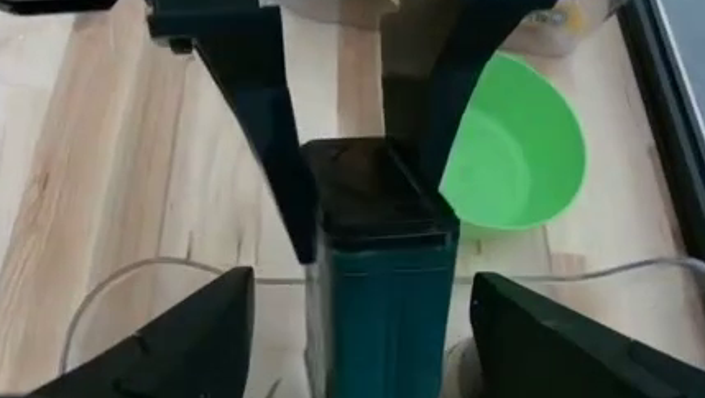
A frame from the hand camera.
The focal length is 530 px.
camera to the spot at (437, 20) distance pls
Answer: 0.14 meters.
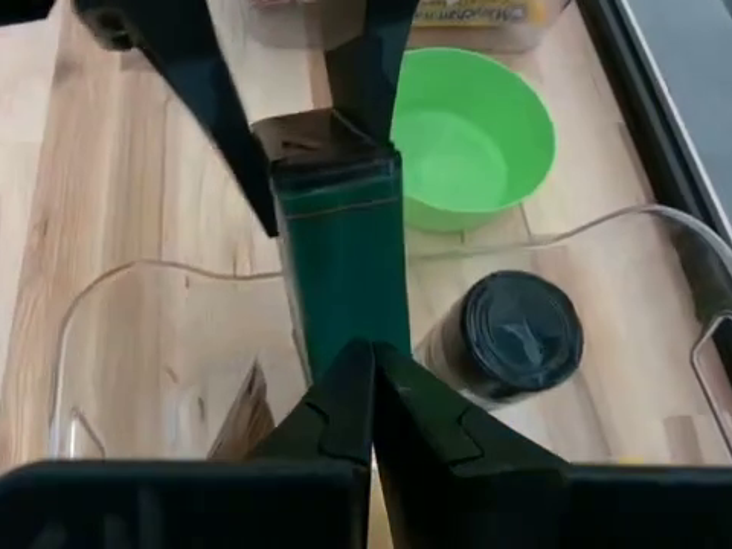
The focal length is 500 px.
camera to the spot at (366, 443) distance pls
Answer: 0.06 meters.
